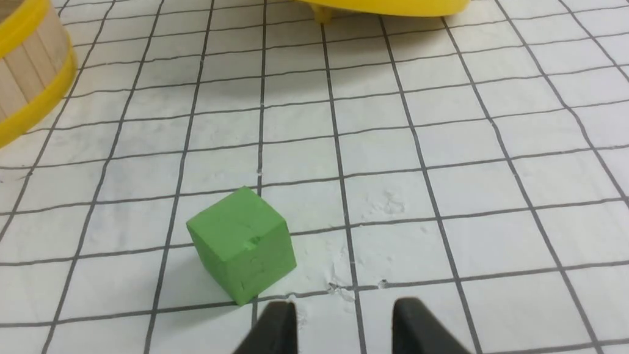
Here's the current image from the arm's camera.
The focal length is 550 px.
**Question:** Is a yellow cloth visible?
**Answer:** No

